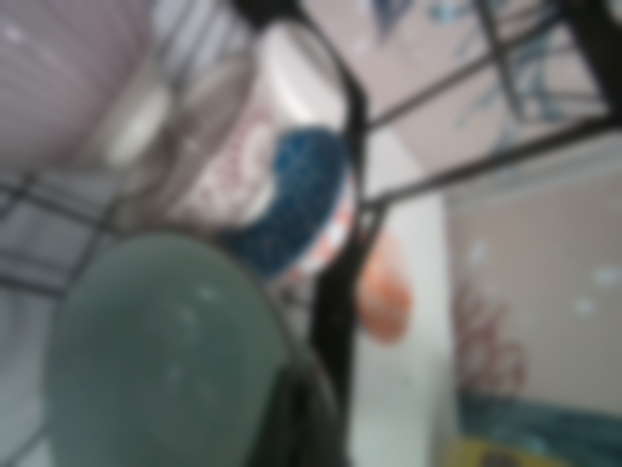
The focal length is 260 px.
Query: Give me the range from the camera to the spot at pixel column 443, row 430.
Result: 43.2 cm
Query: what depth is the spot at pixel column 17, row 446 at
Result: 12.1 cm
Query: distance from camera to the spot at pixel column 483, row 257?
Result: 63.5 cm
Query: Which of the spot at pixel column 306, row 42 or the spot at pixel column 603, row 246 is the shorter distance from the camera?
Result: the spot at pixel column 306, row 42
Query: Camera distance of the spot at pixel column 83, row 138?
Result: 9.9 cm
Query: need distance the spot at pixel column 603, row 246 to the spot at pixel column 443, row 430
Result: 42.4 cm
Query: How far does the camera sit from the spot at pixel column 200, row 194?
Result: 10.8 cm
